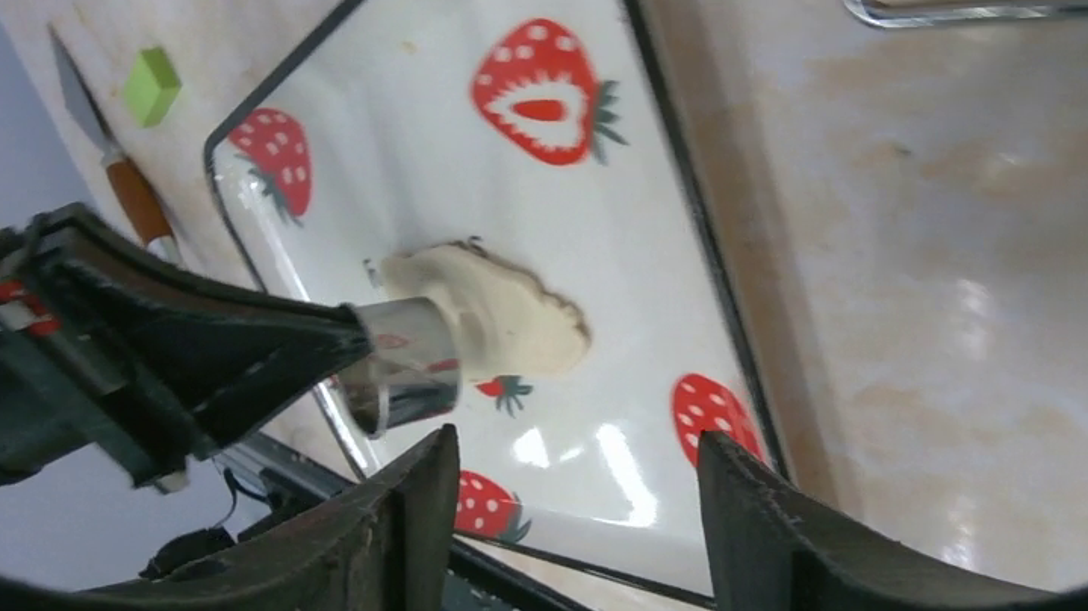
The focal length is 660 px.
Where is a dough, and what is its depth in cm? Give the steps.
Position in the image: (522, 338)
Edges: (432, 248), (550, 375)
Size in the image = √((550 - 432)² + (375 - 248)²) = 173 px
True size ≈ 8.1 cm
Distance from the camera = focal length · true size / size in the image = 660 · 8.1 / 173 = 30.9 cm
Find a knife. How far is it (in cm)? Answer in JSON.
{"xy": [135, 194], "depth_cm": 52.1}
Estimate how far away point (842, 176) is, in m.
0.171
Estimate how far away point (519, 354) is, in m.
0.291
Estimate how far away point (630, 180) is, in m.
0.214
